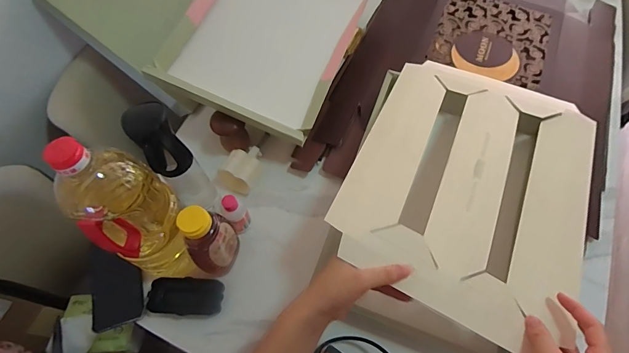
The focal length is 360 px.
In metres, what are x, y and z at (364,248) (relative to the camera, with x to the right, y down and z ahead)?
(0.059, 0.085, 0.418)

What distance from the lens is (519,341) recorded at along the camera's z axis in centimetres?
40.2

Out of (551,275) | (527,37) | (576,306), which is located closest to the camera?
(576,306)

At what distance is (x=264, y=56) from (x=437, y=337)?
61.7 centimetres

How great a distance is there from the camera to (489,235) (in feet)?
1.478

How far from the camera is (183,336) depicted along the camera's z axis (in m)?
0.532

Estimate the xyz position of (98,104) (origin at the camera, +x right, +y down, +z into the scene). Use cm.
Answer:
(-43.1, -14.4, 71.0)

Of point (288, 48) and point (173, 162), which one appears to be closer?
point (173, 162)

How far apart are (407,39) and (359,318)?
21.48 inches

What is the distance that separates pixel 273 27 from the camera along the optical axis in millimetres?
752

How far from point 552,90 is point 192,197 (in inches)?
26.26

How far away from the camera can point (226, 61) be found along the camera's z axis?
72.2cm

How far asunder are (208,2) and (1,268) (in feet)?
2.085

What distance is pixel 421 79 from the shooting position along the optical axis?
604mm

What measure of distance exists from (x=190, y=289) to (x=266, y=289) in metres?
0.117

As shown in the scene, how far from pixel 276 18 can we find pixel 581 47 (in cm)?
62.2

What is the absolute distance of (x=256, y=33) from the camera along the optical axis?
2.442ft

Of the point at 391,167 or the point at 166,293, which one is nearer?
the point at 391,167

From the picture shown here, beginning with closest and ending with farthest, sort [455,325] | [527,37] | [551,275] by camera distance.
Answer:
[551,275], [455,325], [527,37]

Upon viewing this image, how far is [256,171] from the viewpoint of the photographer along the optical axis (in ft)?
2.064

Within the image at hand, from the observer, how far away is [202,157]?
723 mm

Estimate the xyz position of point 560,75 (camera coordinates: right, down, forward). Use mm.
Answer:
(465, -192, 672)

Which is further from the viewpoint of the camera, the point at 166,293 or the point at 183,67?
the point at 183,67
